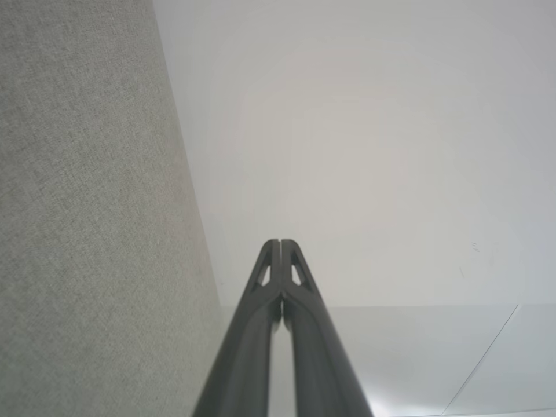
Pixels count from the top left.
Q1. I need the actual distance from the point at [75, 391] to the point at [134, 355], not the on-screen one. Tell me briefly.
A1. The distance of the point at [75, 391] from the point at [134, 355] is about 6.3 cm.

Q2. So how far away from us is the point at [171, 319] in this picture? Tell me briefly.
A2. The estimated depth of the point at [171, 319] from the camera is 31.1 cm.

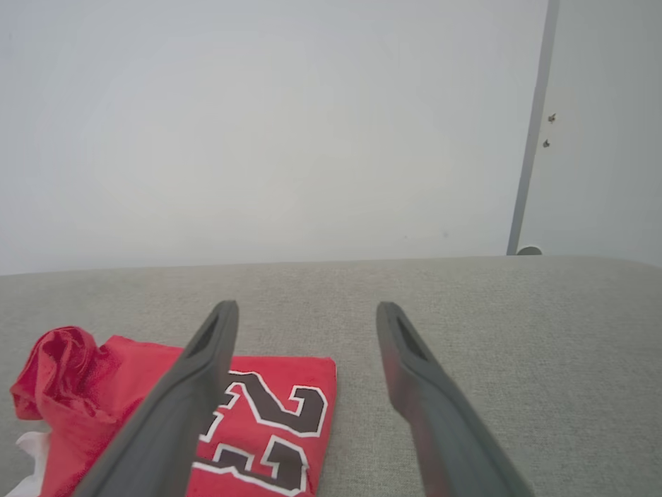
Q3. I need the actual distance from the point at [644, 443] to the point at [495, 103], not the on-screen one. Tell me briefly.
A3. The distance of the point at [644, 443] from the point at [495, 103] is about 44.2 cm.

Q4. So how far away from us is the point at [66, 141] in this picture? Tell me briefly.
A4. The estimated depth of the point at [66, 141] from the camera is 54.5 cm.

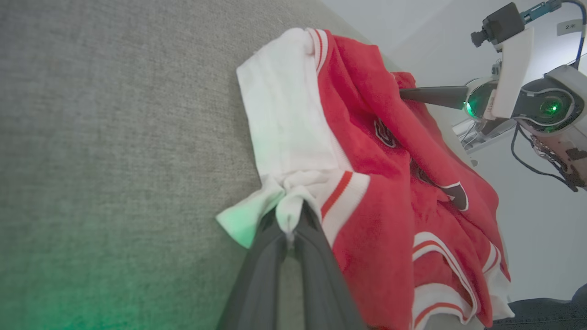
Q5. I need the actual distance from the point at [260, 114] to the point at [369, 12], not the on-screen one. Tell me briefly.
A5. The distance of the point at [260, 114] from the point at [369, 12] is about 60.4 cm.

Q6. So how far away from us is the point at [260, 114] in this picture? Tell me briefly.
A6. The estimated depth of the point at [260, 114] from the camera is 9.9 cm.

